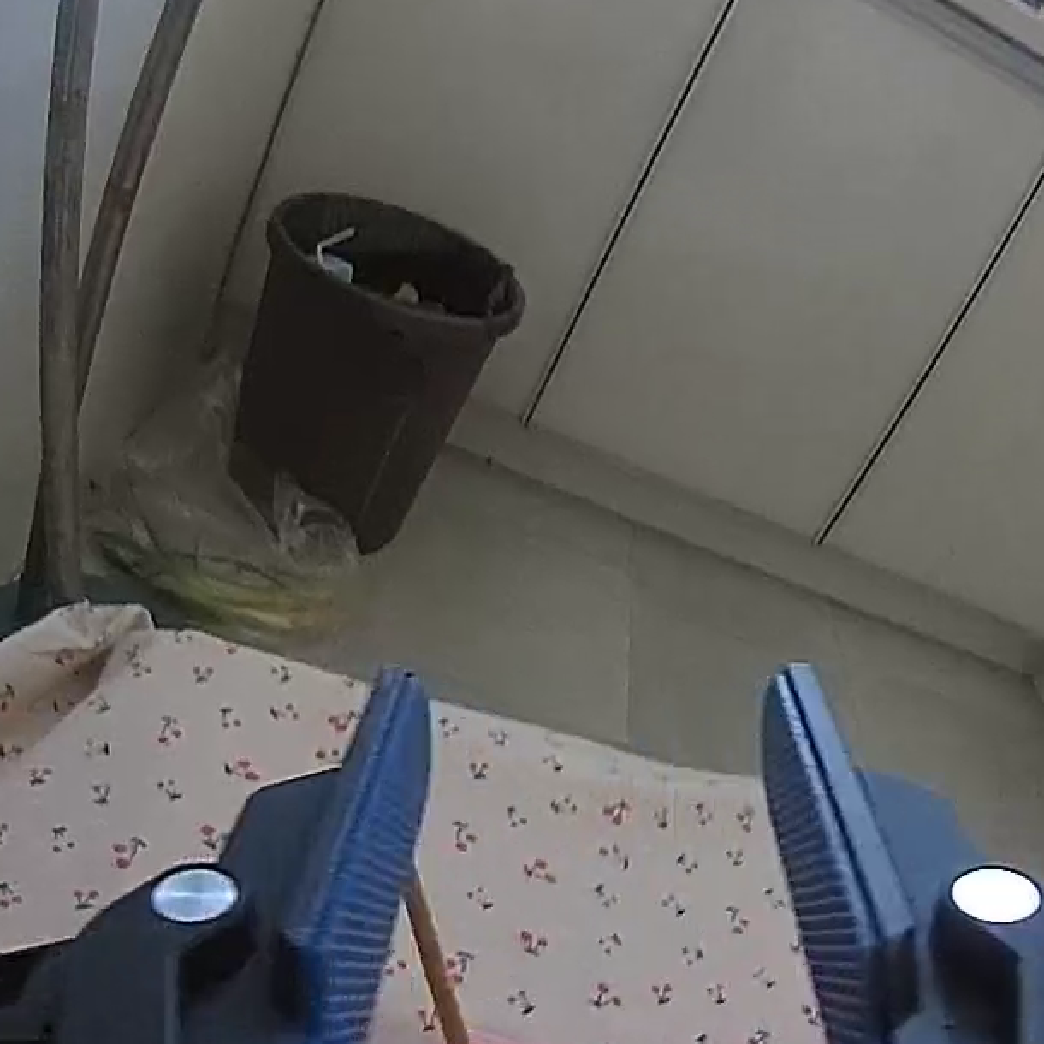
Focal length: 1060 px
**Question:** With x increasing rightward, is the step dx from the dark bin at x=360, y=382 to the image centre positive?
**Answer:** yes

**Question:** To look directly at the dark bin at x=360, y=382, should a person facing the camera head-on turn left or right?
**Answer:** right

